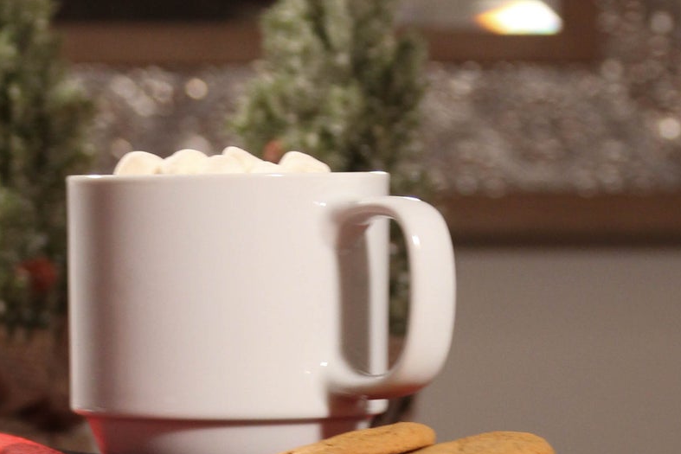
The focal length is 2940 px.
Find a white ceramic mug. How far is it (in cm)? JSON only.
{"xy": [244, 313], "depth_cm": 86.6}
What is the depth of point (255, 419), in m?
0.873
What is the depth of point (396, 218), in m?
0.876
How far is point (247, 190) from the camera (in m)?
0.865
